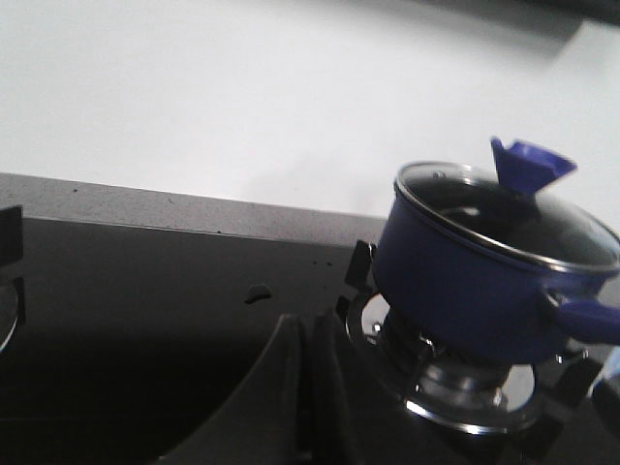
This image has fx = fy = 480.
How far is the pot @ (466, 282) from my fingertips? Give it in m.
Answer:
Roughly 0.212 meters.
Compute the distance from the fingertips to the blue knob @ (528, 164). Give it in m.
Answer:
Roughly 0.254 meters.
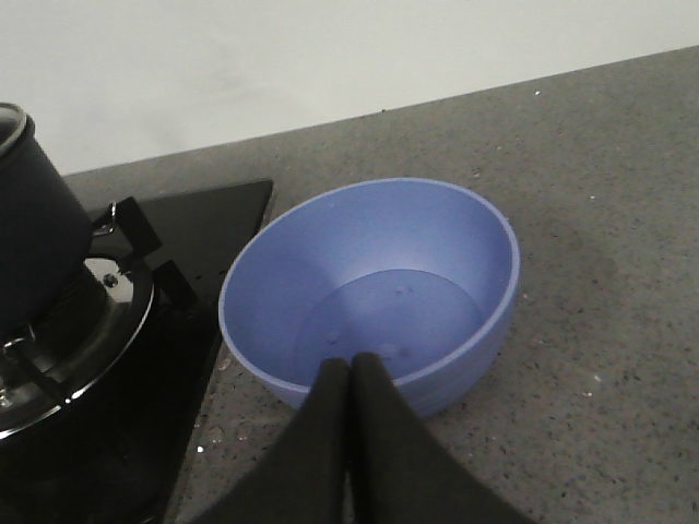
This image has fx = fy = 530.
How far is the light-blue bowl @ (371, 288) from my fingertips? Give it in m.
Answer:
Roughly 0.215 meters.
